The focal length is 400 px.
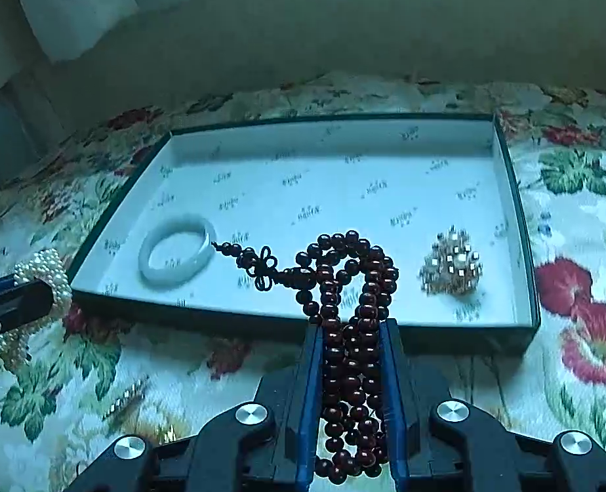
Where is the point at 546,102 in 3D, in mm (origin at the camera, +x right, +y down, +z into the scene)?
(292, -175, 401)

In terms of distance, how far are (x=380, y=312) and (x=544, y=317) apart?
15.2cm

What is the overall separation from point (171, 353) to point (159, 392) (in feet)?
0.10

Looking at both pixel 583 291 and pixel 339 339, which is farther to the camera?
pixel 583 291

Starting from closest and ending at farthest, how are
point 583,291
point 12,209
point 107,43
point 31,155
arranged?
point 583,291
point 12,209
point 107,43
point 31,155

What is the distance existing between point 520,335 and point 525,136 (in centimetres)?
27.0

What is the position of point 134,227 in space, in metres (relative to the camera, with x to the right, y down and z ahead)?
(-0.160, -0.016, 0.357)

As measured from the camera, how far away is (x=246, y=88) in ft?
1.95

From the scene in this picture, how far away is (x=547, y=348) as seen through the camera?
0.20 meters

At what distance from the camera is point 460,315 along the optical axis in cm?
22.8

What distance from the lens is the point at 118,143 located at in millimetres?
550

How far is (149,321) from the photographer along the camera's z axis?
0.890 feet

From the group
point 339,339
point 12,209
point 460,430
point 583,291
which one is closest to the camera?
point 460,430

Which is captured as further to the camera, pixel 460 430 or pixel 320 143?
pixel 320 143

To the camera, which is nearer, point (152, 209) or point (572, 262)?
point (572, 262)

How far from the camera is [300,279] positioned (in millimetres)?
136

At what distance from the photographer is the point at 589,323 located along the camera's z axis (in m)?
0.20

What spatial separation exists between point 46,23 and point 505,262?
0.55 metres

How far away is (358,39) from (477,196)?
1.141 feet

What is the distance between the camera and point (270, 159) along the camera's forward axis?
38.3 cm

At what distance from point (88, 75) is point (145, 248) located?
532 millimetres

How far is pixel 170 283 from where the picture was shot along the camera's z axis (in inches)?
11.65

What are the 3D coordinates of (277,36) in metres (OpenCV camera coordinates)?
(-0.045, -0.307, 0.537)
